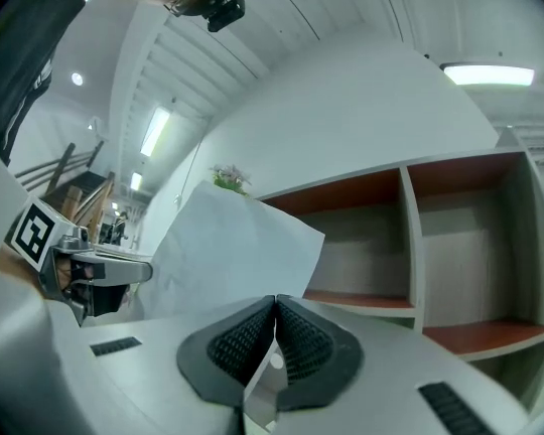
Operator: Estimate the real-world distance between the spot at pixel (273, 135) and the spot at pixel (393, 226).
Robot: Around 63.2 cm.
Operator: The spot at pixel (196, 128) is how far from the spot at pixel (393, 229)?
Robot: Around 249.2 cm.
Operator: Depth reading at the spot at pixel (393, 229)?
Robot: Around 27.5 cm.
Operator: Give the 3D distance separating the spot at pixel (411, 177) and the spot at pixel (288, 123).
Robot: Around 59.2 cm.
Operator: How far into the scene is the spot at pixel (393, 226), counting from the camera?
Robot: Around 27.7 cm.
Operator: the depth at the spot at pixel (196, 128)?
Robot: Around 191.1 cm.
